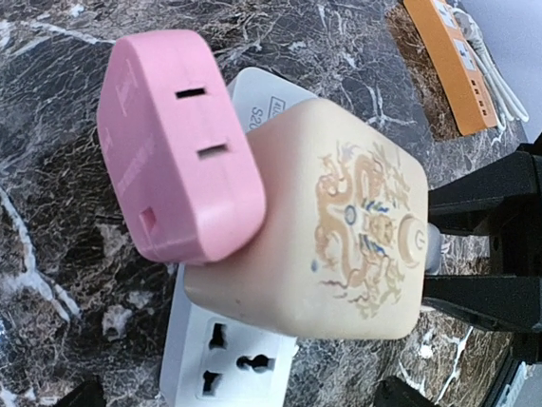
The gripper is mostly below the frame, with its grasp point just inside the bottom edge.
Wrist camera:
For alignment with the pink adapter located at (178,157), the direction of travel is left.
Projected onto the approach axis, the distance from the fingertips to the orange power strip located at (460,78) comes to 21.5 cm.
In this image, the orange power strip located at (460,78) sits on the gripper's right.
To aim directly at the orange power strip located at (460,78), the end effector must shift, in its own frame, up.
